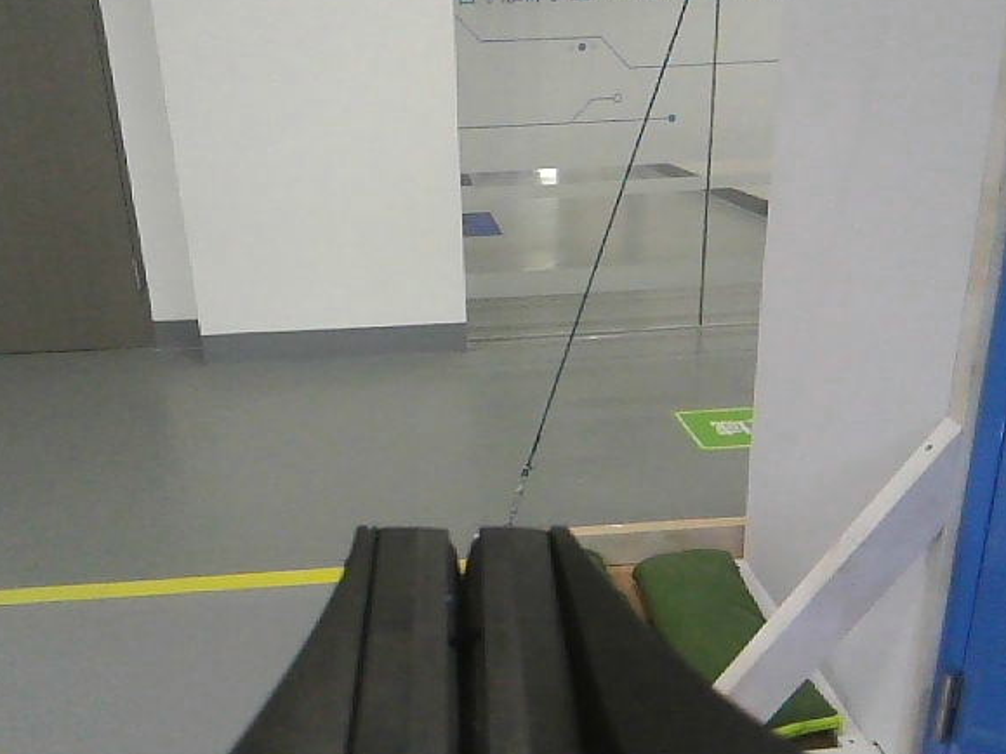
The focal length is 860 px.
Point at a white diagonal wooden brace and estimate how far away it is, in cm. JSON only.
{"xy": [845, 582], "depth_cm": 107.0}
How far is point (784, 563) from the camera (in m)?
1.537
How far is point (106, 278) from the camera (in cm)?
330.1
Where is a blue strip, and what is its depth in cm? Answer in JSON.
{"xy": [992, 549], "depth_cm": 99.8}
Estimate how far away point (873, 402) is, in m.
1.204
